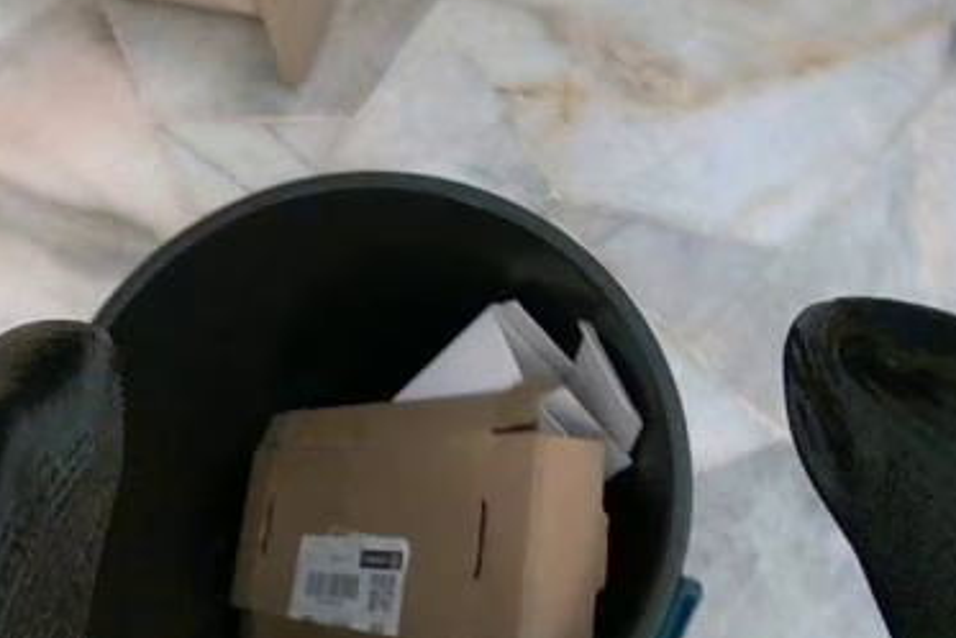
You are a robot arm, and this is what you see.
Name the smaller of the two real objects: the cardboard box at [424, 544] or the white label at [349, 572].
1: the cardboard box
2: the white label
2

As the camera sees it, how much left or right, up or down, and forward or back does the cardboard box at [424, 544] need to travel to get to the white label at [349, 572]?
1: right: 4 cm, down: 3 cm, forward: 4 cm
2: left: 4 cm, down: 3 cm, forward: 4 cm
3: left: 4 cm, up: 3 cm, forward: 4 cm
4: right: 4 cm, up: 3 cm, forward: 4 cm
2

